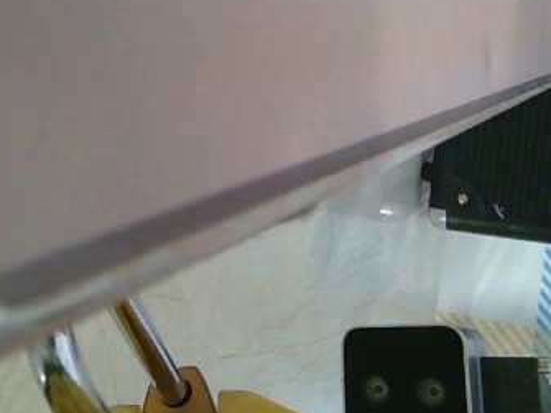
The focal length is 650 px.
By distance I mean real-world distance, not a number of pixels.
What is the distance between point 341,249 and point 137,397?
0.563ft

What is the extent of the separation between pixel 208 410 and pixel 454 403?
142 millimetres

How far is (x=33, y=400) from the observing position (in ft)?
0.489

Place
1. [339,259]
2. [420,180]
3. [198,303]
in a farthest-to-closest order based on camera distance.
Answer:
[420,180]
[339,259]
[198,303]

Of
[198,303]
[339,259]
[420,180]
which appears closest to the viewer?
[198,303]

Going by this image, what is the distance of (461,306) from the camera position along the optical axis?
642 mm

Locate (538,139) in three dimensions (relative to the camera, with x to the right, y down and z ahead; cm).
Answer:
(16.4, -4.3, 43.1)

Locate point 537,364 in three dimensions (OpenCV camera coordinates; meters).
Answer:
(0.079, 0.048, 0.210)

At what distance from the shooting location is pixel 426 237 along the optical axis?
0.515 meters

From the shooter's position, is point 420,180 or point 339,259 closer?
point 339,259

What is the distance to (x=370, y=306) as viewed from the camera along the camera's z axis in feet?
1.316

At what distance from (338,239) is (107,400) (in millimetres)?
178

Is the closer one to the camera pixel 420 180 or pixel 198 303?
pixel 198 303

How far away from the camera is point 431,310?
1.873ft

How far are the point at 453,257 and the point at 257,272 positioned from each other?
0.433 meters

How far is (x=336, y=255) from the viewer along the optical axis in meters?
0.333

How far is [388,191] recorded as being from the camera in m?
0.404

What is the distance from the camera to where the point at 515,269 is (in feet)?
2.051

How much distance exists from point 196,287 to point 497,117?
0.975 feet

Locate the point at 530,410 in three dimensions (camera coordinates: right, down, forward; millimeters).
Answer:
(75, 61, 205)

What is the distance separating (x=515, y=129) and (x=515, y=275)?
229 millimetres

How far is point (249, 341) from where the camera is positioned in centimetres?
25.4
